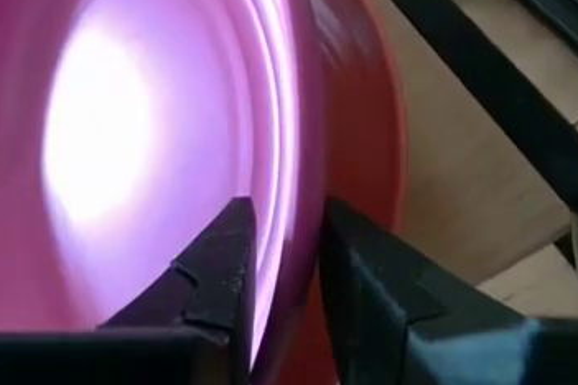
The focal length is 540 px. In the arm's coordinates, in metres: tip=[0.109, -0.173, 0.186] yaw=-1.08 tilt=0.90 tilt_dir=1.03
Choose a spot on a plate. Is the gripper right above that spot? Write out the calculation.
Plate: at (137, 106)
Going straight down, the gripper lands at: (478, 292)
Error right in the picture ≈ -0.070 m
Error up in the picture ≈ 0.052 m
Picture right, in the arm's axes = (cos(yaw), sin(yaw)) = (cos(-1.08), sin(-1.08)) = (0.471, -0.882)
Picture up, in the arm's axes = (-sin(yaw), cos(yaw)) = (0.882, 0.471)
Move = error right × picture right + error up × picture up = -0.070 × (0.471, -0.882) + 0.052 × (0.882, 0.471) = (0.013, 0.086) m
Target = tip + move = (0.109, -0.173) + (0.013, 0.086) = (0.122, -0.087) m
Distance to move = √(0.013² + 0.086²) = 0.087 m
Lined up (within 0.02 m)? 0.087 ≥ 0.02, so no
